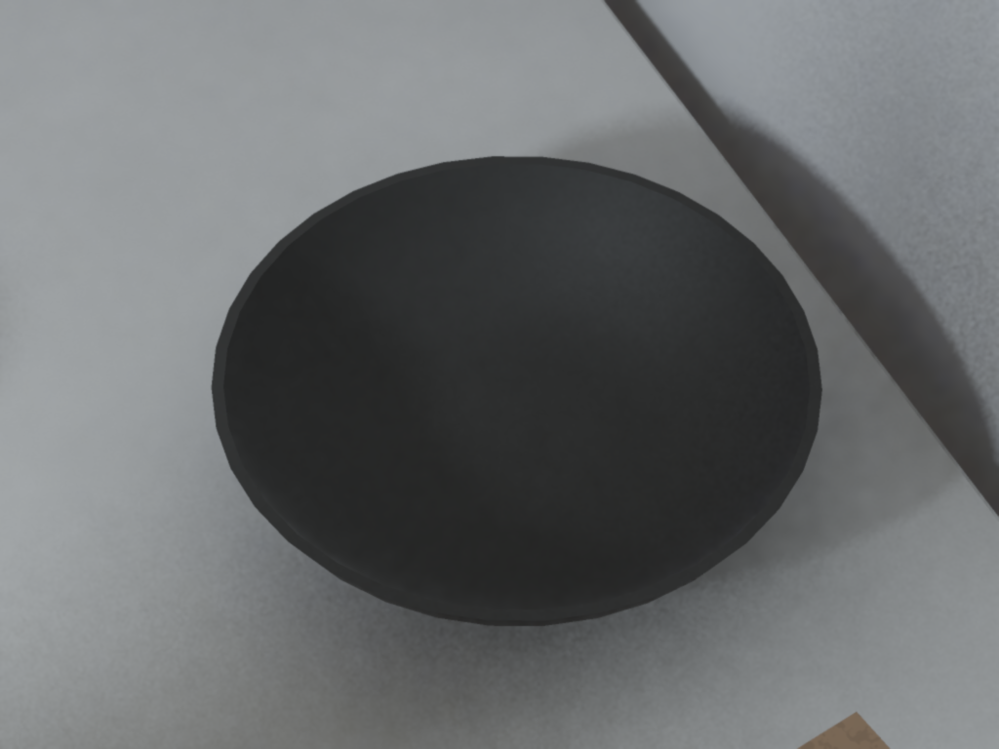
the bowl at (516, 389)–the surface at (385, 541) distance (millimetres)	61
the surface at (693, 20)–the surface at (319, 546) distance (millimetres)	229
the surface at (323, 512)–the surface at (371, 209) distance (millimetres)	89
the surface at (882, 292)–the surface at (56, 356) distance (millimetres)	227
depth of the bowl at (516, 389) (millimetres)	602
